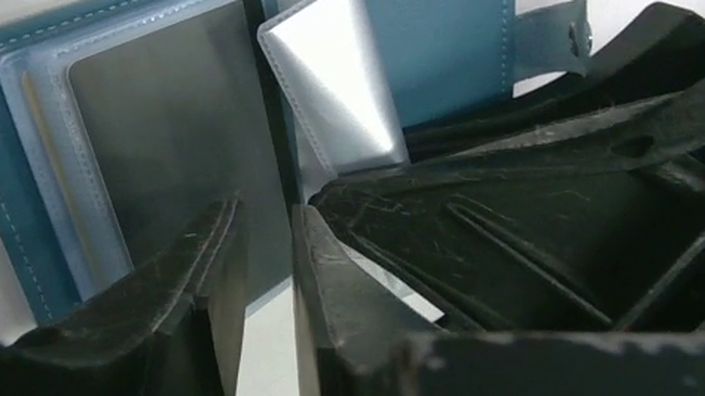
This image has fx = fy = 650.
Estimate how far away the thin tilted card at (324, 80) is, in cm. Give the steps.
Real size ≈ 2.8 cm
Edge pixels: (283, 93), (383, 63)
Size in the image = √((383 - 283)² + (93 - 63)²) = 104 px
Depth = focal length · real size / size in the image = 650 · 2.8 / 104 = 17.5 cm
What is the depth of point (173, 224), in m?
0.17
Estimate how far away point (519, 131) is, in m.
0.17
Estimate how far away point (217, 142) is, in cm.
17.3
